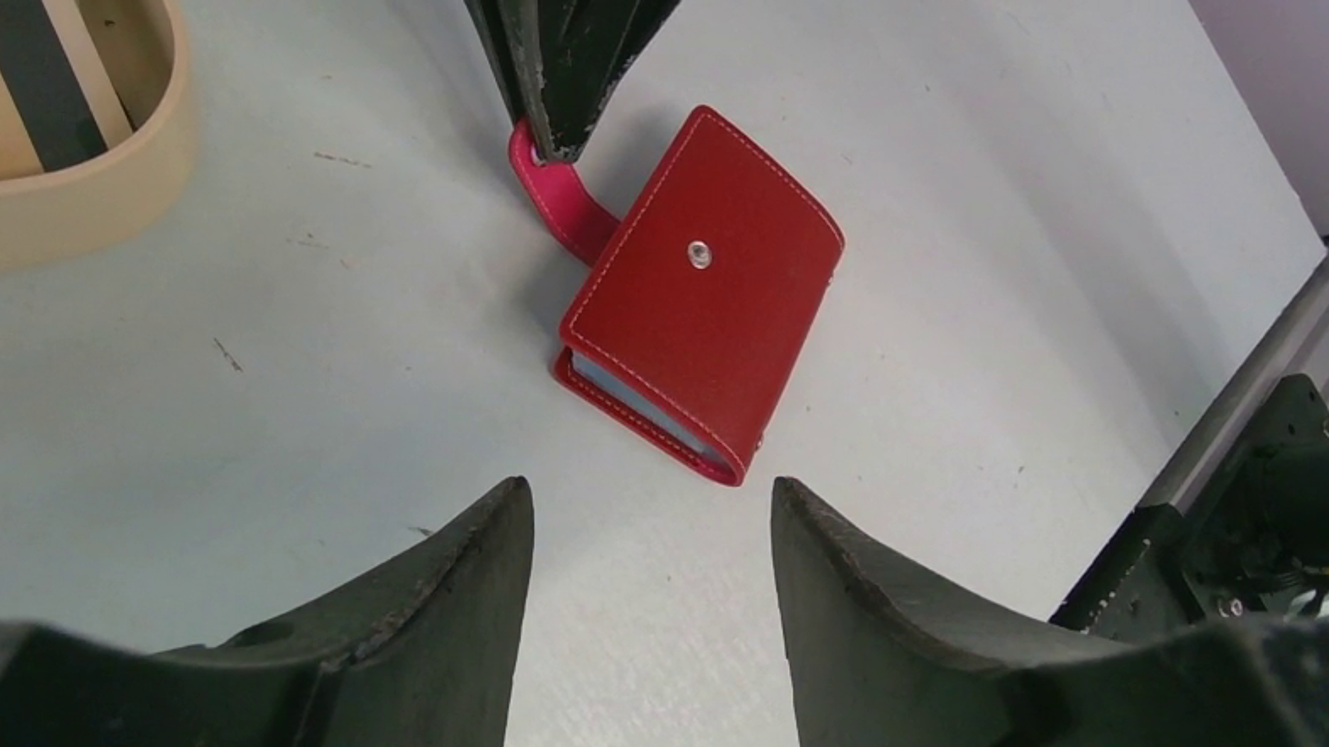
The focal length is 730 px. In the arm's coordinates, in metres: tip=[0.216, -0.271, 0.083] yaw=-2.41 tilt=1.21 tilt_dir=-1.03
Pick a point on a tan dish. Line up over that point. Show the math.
Tan dish: at (34, 218)
Going straight down, the gripper lands at: (538, 532)
Error right in the picture ≈ -0.121 m
Error up in the picture ≈ 0.058 m
Picture right, in the arm's axes = (cos(yaw), sin(yaw)) = (cos(-2.41), sin(-2.41)) = (-0.744, -0.668)
Picture up, in the arm's axes = (-sin(yaw), cos(yaw)) = (0.668, -0.744)
Move = error right × picture right + error up × picture up = -0.121 × (-0.744, -0.668) + 0.058 × (0.668, -0.744) = (0.129, 0.038) m
New position = tip + move = (0.216, -0.271) + (0.129, 0.038) = (0.345, -0.233) m
Length of the move = √(0.129² + 0.038²) = 0.134 m
Lined up to begin with (within 0.02 m)? 0.134 ≥ 0.02, so no
